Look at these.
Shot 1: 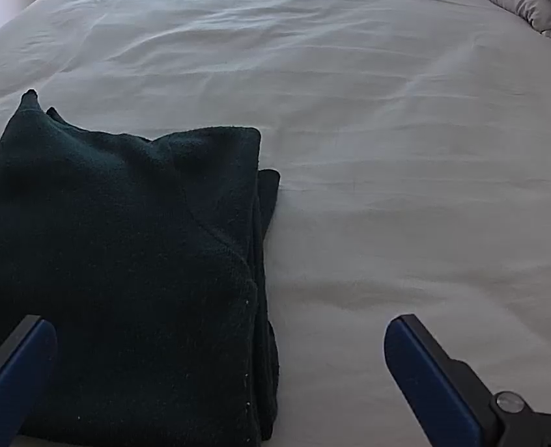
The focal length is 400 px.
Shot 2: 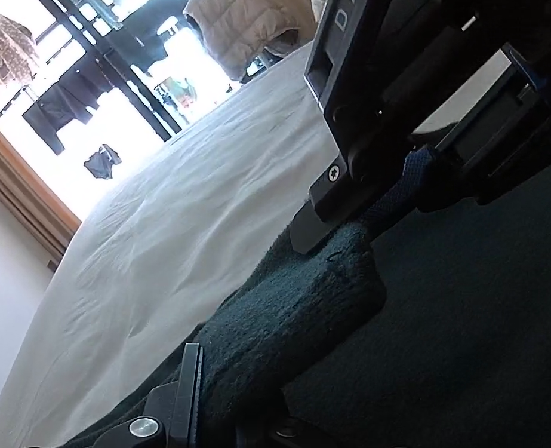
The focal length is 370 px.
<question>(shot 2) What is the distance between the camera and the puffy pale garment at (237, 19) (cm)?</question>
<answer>About 203.8 centimeters from the camera.</answer>
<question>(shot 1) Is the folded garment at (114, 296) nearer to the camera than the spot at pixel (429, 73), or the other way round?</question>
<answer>The nearer one is the folded garment at (114, 296).</answer>
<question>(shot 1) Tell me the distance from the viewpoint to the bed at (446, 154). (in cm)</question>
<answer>It's 39.7 centimeters away.</answer>
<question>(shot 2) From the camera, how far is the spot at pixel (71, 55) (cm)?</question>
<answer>295.4 centimeters or so.</answer>
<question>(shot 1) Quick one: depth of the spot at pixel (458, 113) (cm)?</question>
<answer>45.3 centimeters or so.</answer>
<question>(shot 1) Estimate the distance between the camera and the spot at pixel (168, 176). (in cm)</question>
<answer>About 29.3 centimeters from the camera.</answer>
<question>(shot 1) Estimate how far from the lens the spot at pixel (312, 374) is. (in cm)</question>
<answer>Approximately 24.0 centimeters.</answer>
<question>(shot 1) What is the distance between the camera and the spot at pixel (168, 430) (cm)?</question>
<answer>That's 17.7 centimeters.</answer>
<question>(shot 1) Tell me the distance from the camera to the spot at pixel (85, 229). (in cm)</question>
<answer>The camera is 25.2 centimeters from the spot at pixel (85, 229).</answer>
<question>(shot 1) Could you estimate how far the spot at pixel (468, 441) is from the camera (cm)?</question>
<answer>Depth: 6.9 centimeters.</answer>
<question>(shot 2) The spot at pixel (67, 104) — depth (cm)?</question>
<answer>I'd say 322.5 centimeters.</answer>
